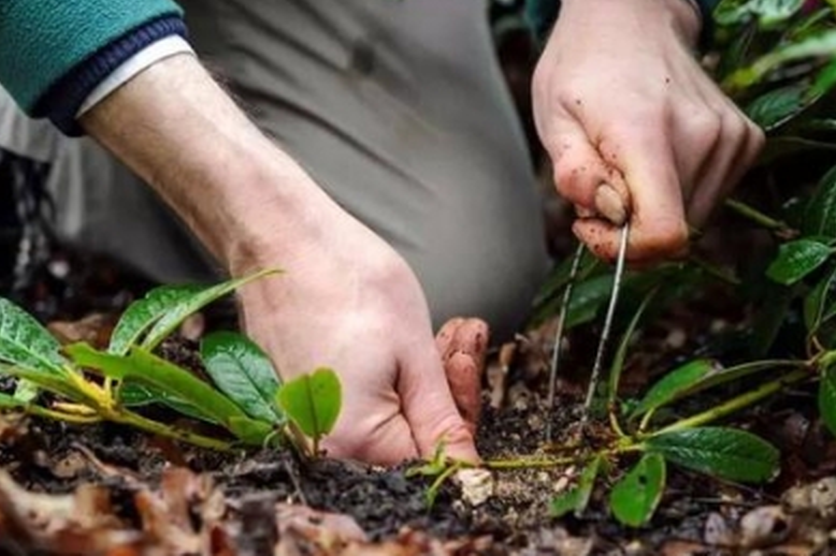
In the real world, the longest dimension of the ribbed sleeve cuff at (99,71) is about 0.09 m.
